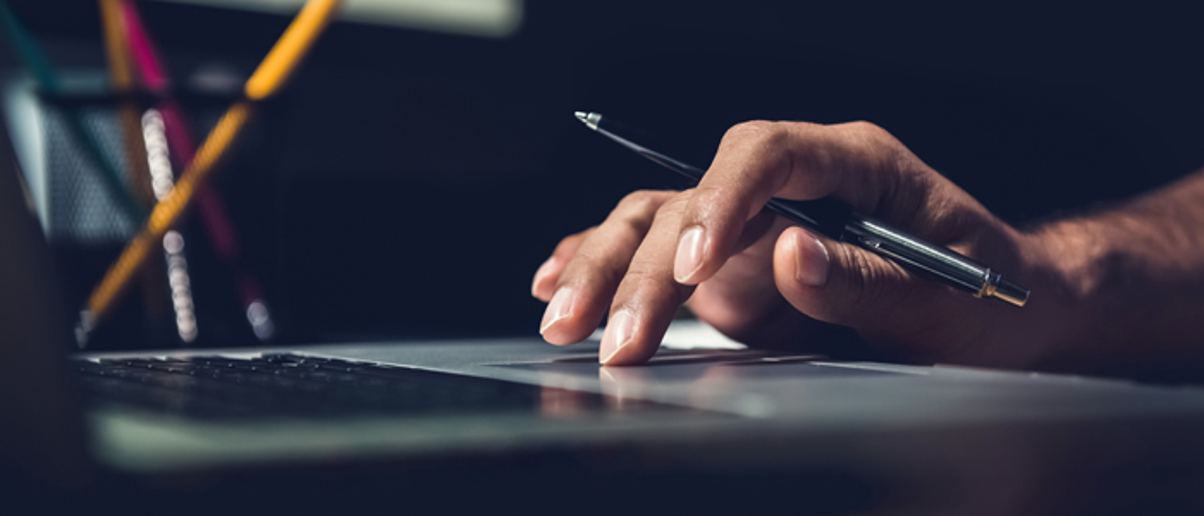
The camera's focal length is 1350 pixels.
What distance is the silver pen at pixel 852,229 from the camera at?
The camera is 14.8 in from the silver pen at pixel 852,229.
